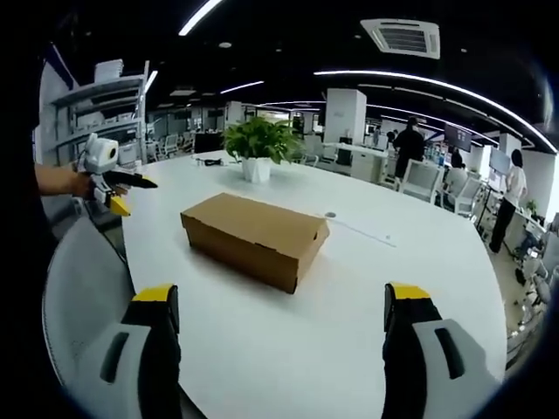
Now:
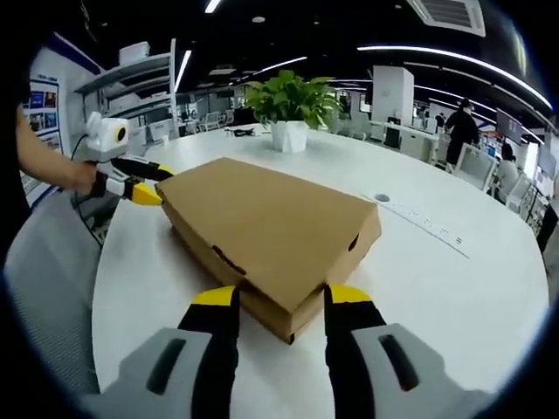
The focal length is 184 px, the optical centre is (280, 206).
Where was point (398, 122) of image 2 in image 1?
[350, 142]
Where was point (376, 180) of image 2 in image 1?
[326, 202]
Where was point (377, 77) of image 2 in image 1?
[331, 99]
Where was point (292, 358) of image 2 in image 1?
[296, 300]
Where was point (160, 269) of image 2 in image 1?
[195, 271]
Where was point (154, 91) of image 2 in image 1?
[119, 111]
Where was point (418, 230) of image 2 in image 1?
[357, 232]
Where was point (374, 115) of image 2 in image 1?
[326, 136]
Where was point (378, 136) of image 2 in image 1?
[330, 156]
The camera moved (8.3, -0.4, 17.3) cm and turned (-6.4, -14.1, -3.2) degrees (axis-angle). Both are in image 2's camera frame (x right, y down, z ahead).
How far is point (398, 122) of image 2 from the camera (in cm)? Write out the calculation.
Same point in image 1: (350, 142)
Lens distortion: too large to triangulate
Depth ~ 387.7 cm
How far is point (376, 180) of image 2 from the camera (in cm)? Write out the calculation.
Same point in image 1: (326, 202)
Lens distortion: too large to triangulate
Depth ~ 46.9 cm
